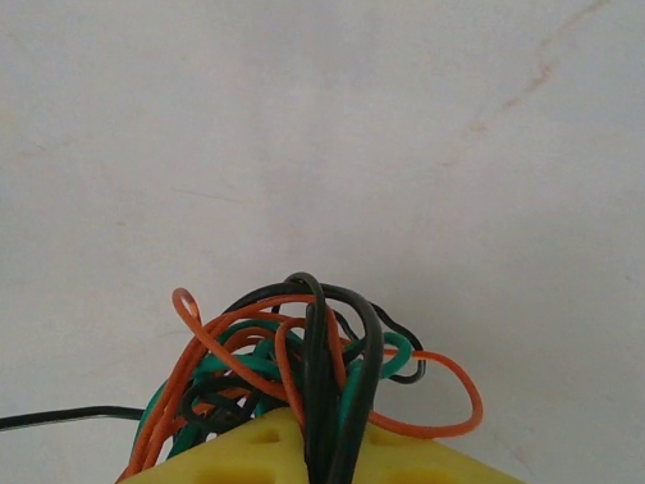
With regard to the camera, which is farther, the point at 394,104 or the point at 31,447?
the point at 31,447

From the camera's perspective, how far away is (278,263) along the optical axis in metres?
0.16

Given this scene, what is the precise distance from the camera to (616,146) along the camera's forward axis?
0.12 metres

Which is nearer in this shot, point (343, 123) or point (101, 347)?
point (343, 123)

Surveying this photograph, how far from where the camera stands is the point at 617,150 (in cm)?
12.1

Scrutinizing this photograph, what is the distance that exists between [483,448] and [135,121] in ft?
0.51

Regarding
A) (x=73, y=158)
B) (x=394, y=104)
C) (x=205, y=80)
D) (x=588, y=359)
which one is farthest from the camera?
(x=73, y=158)

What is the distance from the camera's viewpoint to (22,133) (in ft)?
0.67

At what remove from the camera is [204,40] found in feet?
0.56

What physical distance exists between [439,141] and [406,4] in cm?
4.1

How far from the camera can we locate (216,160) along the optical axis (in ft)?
0.55

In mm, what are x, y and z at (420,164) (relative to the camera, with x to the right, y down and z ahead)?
(27, -21, 140)

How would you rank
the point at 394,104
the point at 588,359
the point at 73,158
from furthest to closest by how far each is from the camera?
the point at 73,158 → the point at 394,104 → the point at 588,359

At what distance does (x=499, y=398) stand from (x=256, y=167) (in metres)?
0.10

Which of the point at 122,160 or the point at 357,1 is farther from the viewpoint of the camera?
the point at 122,160

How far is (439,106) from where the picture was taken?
0.14 m

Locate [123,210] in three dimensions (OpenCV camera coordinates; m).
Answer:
(-0.072, -0.011, 0.182)

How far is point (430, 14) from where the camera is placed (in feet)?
0.46

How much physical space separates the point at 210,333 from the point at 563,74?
106 mm

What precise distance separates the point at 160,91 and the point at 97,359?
0.10 metres

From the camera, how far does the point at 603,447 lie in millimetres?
120

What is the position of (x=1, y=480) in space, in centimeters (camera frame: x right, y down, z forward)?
(-13.5, 10.0, 20.6)

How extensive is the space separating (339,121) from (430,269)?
51 millimetres
